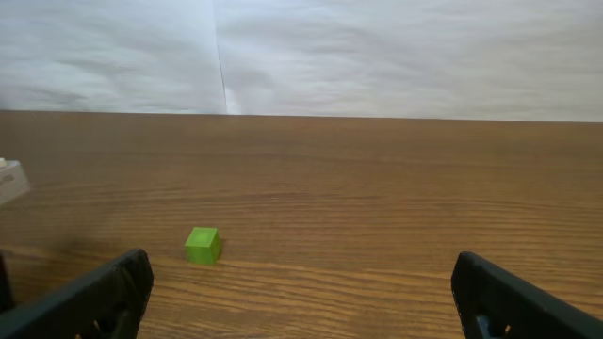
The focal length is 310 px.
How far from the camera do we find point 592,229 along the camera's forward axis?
34.6cm

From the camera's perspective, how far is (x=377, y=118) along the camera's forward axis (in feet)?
2.021

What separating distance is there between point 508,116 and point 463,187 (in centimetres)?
27.7

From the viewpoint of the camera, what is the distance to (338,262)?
12.44 inches

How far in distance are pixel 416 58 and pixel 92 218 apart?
561mm

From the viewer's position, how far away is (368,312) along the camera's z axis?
0.269 meters

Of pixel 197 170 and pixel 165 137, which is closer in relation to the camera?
pixel 197 170

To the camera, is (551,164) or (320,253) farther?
(551,164)

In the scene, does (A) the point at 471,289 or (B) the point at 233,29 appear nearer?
(A) the point at 471,289

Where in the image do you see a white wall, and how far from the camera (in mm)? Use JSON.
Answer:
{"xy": [378, 56], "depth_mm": 556}

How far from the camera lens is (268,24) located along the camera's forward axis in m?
0.546

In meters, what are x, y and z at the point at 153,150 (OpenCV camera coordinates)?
(-0.251, -0.038, 0.526)

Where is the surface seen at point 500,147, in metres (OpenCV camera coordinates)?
(0.332, -0.042, 0.506)

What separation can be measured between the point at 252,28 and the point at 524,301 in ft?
1.905

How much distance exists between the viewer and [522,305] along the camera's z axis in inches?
2.73

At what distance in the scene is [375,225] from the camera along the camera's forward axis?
1.182 ft

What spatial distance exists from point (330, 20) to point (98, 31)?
17.44 inches

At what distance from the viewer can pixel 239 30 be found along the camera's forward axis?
558 mm
